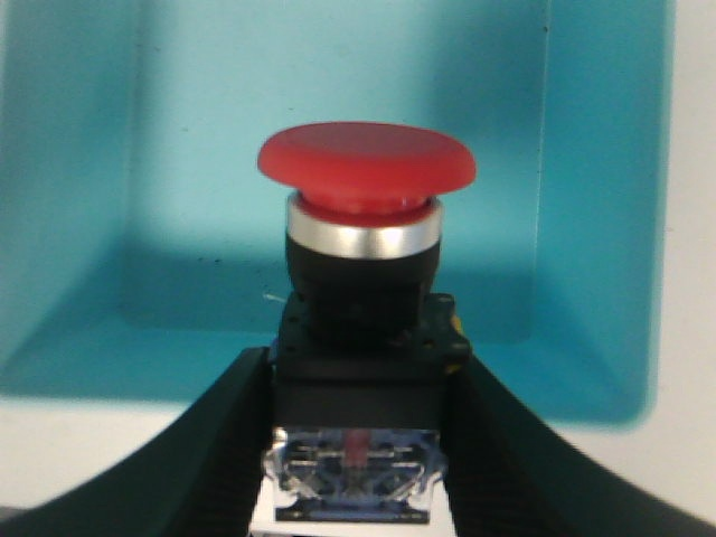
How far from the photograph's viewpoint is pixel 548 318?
0.273m

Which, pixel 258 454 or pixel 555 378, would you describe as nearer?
pixel 258 454

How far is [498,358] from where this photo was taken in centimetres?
27.0

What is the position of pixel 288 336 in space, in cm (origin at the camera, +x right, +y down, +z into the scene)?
(-1.3, 1.6, 10.6)

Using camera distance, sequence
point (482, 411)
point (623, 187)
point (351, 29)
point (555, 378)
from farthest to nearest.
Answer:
point (351, 29), point (555, 378), point (623, 187), point (482, 411)

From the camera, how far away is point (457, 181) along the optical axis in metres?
0.102

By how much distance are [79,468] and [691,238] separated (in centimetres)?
35.2

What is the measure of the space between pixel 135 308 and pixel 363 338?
8.66 inches

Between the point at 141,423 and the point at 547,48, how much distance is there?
291mm

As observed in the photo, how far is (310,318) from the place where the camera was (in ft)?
0.345

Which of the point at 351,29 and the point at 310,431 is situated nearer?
the point at 310,431

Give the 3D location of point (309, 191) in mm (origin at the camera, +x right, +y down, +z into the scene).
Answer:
(-8, -11, 95)

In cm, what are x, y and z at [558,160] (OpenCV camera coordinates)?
(10.0, -4.6, 27.1)

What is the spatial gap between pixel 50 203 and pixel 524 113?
228 mm

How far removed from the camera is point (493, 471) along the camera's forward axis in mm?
79

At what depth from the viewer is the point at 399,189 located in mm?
90

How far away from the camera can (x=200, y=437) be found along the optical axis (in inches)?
3.08

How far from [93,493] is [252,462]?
0.113 ft

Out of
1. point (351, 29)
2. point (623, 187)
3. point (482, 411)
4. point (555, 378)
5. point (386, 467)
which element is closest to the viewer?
point (482, 411)

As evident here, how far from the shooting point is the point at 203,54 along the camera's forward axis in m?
0.289

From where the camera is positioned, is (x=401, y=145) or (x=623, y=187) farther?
(x=623, y=187)

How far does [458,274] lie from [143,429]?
18.6 centimetres

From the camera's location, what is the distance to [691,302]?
0.993ft
